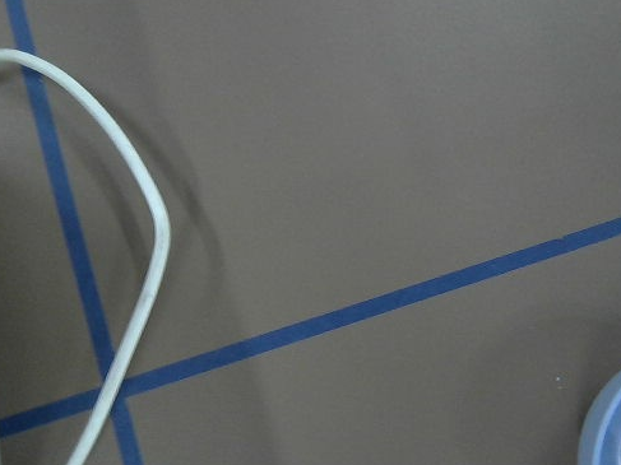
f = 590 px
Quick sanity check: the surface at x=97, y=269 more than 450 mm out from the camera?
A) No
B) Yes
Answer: A)
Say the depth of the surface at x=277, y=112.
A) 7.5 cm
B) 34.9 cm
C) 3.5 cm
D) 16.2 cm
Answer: B)
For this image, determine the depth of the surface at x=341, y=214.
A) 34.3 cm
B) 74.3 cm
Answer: A)
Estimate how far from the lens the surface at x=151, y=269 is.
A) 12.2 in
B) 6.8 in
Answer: A)
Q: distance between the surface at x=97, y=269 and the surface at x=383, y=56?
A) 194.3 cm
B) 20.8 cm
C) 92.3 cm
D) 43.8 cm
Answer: B)
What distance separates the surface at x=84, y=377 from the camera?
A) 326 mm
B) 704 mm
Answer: A)
